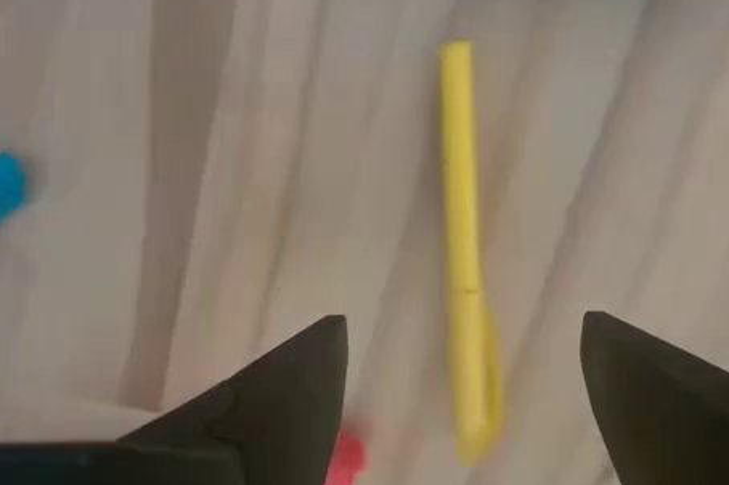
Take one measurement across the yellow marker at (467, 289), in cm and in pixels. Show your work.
Physical size ≈ 13.9 cm
Endpoints: (445, 46), (482, 454)
Size in the image = √((482 - 445)² + (454 - 46)²) = 410 px
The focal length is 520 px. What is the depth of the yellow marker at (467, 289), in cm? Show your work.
Distance from the camera = focal length × physical size / size in the image = 520 × 13.9 / 410 = 17.6 cm
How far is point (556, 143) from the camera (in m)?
0.168
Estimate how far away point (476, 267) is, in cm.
16.9
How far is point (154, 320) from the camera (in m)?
0.170
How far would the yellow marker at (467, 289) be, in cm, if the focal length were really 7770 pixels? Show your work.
Distance from the camera = focal length × physical size / size in the image = 7770 × 13.9 / 410 = 263.4 cm
